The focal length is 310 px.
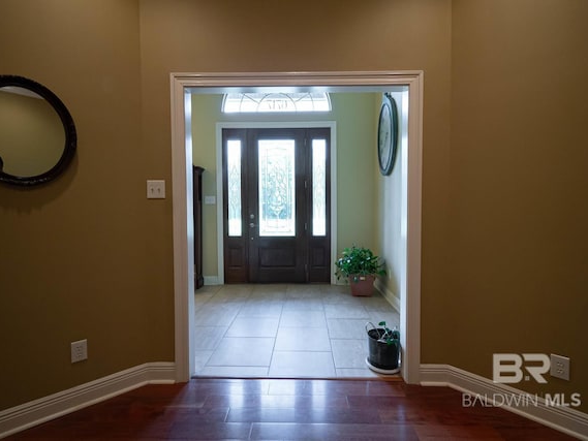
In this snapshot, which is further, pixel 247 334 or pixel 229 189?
pixel 229 189

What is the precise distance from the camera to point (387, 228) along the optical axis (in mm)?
4080

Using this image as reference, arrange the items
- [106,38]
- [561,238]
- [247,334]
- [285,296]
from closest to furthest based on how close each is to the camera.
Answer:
[561,238] < [106,38] < [247,334] < [285,296]

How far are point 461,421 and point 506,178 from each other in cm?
135

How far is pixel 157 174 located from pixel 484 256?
6.77ft

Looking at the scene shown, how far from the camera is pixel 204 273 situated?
489 centimetres

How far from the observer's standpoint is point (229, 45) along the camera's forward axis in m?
1.99

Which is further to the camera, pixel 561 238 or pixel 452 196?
pixel 452 196

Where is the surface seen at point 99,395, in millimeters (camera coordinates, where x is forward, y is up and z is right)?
(1883, -1049, -1166)

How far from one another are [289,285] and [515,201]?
3453 mm

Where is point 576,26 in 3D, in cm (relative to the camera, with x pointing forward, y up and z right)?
(150, 93, 135)

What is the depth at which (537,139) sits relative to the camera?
1.63m

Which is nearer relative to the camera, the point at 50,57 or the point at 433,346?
the point at 50,57

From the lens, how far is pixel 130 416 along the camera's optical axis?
68.6 inches

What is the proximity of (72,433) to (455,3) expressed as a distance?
3237 millimetres

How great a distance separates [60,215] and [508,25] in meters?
2.68

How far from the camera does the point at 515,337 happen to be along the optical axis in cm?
175

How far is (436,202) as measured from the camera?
1976mm

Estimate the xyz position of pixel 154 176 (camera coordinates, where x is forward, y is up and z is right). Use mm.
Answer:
(2008, 284, -893)

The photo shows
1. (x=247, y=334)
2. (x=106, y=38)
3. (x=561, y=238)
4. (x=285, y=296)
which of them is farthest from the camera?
(x=285, y=296)

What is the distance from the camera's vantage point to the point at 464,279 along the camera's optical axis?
6.32ft

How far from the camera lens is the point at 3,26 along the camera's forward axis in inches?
61.6

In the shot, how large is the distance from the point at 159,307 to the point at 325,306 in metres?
2.13
